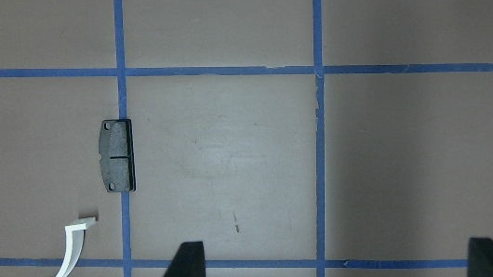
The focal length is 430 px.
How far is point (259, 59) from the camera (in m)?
0.519
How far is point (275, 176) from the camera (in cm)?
52.8
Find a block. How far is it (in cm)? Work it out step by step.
Pixel: (116, 155)
Edge pixels: (114, 119), (118, 192)
Size in pixels = sqrt((118 - 114)**2 + (192 - 119)**2) = 73 px
Real size ~ 9.0 cm
Depth = focal length * real size / size in pixels = 430 * 9.0 / 73 = 53.0 cm
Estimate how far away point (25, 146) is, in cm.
53.2
